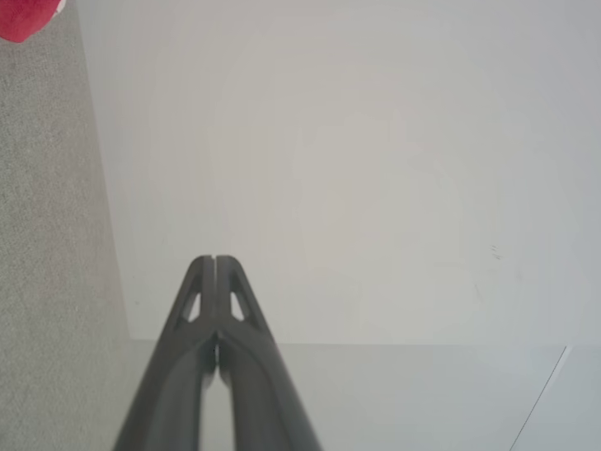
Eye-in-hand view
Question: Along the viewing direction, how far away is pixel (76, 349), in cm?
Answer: around 29.7 cm

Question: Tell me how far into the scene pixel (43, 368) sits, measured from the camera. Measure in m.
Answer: around 0.244 m

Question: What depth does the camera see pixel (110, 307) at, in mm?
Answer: around 399 mm

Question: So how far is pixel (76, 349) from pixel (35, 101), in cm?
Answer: around 19.0 cm

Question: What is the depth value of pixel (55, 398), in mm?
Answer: around 263 mm

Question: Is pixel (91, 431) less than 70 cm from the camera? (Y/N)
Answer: Y

